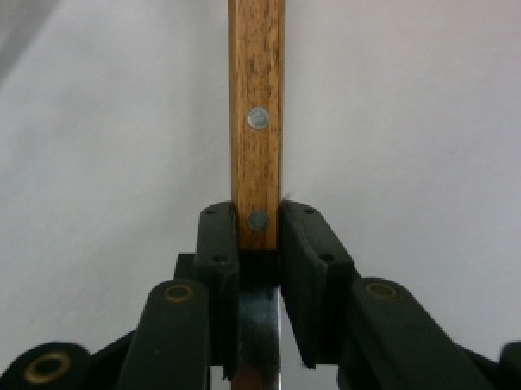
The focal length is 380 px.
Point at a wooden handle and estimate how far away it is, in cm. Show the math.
Pixel: (257, 66)
Edges: (232, 125), (280, 125)
Apparent size = 280 - 232 = 48 px
True size: about 1.1 cm
Depth = focal length * true size / apparent size = 380 * 1.1 / 48 = 8.7 cm
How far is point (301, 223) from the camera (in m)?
0.086
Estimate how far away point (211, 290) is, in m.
0.072
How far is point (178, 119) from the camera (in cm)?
13.0
